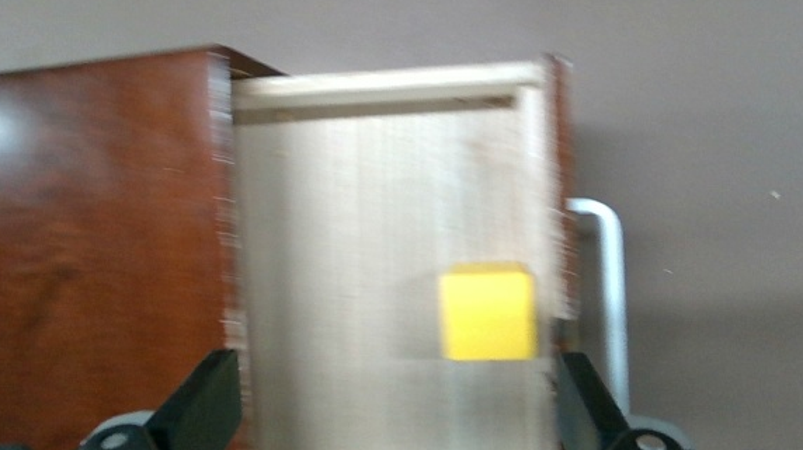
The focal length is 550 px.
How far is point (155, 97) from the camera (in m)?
0.293
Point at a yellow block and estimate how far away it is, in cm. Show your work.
Pixel: (486, 299)
Endpoints: (441, 311), (534, 311)
Apparent size = 534 - 441 = 93 px
Actual size ~ 4.6 cm
Distance = focal length * actual size / apparent size = 550 * 4.6 / 93 = 27.2 cm
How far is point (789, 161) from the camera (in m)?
0.431
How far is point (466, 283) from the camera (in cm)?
27.8
